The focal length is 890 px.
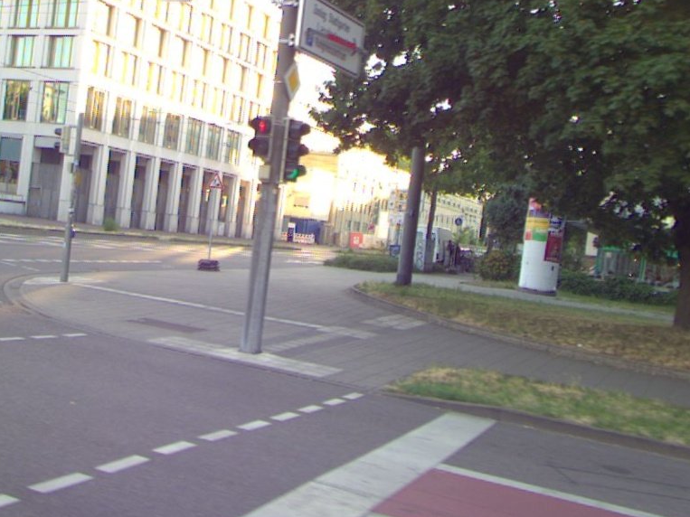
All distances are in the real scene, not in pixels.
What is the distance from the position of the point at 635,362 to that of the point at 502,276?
86.8 feet

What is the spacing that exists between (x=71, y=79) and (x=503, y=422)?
59298mm

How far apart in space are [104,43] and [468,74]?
5465 cm

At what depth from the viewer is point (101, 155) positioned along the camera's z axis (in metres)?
67.0

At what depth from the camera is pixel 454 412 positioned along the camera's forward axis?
1037 cm

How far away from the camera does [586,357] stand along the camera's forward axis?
16.3m

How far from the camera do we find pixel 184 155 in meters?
78.4

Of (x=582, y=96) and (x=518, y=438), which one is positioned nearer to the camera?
(x=518, y=438)

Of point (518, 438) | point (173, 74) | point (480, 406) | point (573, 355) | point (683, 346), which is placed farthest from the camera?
point (173, 74)

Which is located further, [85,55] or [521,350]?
[85,55]

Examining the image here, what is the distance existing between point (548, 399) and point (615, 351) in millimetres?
5652

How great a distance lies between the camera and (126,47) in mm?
68093

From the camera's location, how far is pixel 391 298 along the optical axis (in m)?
23.1

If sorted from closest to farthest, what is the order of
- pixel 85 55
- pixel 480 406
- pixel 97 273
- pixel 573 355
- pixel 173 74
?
pixel 480 406
pixel 573 355
pixel 97 273
pixel 85 55
pixel 173 74

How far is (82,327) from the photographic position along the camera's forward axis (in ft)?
41.7

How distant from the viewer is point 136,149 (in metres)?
71.1

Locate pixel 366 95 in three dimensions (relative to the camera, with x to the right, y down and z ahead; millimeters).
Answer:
(346, -2944, 16981)

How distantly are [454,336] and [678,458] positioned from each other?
754 cm

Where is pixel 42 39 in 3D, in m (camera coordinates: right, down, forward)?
(-22.81, -16.05, 64.51)

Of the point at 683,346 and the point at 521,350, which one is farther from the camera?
the point at 683,346

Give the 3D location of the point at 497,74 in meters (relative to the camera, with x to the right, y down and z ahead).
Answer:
(2.31, -2.79, 14.66)

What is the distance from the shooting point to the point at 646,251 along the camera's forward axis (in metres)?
21.5

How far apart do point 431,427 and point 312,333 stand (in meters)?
6.15
